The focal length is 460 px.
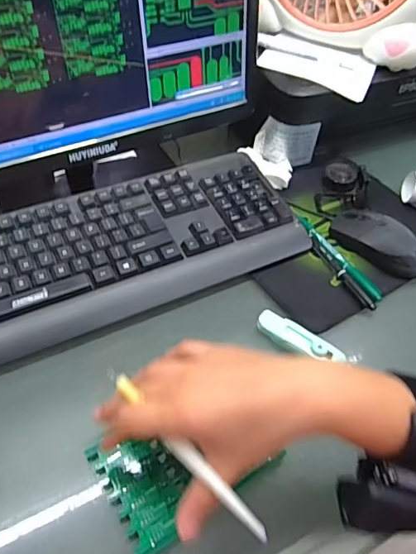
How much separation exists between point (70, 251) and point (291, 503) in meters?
0.299

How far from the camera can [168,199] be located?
1.708 ft

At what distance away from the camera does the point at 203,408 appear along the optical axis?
292 mm

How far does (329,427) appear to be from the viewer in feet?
0.939

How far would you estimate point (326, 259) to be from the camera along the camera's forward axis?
51.9cm

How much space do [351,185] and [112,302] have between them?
314 mm

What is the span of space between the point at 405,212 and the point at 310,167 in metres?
0.136

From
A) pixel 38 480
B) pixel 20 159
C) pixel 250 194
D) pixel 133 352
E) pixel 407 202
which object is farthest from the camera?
pixel 407 202

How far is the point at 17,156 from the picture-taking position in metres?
0.476

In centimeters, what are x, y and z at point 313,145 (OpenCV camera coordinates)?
(13.9, -17.2, 60.3)

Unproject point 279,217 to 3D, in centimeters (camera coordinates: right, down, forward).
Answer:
(8.1, -6.8, 52.5)

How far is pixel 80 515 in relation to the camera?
34.5 centimetres

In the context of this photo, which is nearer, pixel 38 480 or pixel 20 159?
pixel 38 480

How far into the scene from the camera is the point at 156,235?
49.0 centimetres

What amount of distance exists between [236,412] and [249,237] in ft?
0.835

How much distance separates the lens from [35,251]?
457 mm

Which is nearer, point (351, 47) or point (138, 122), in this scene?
point (138, 122)

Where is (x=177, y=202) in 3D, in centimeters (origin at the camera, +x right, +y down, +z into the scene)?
(-3.5, -8.5, 52.0)

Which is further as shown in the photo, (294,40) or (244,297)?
(294,40)

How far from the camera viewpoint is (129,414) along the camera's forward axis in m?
0.310

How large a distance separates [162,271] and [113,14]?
0.847 ft

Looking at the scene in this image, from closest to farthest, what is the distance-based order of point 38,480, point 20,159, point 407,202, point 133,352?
point 38,480 < point 133,352 < point 20,159 < point 407,202

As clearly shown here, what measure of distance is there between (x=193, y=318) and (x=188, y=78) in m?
0.275
